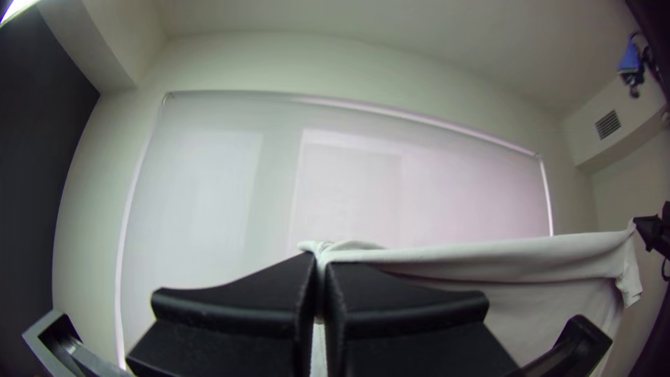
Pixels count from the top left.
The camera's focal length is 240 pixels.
closer one? point x=409, y=224 / point x=232, y=59 Answer: point x=409, y=224
Depth reading at point x=154, y=270 in inches? Round it. Answer: 25
Tell me the distance from the viewpoint to point x=364, y=213. Use inches. Round it. Answer: 27
depth from camera for point x=498, y=66
Use inches. Round it. Answer: 28
What's the depth of point x=204, y=278 in this frame in inches? Round it. Answer: 25
Does point x=273, y=234 fall at a range of less than 60 inches from the camera? (yes/no) Answer: yes
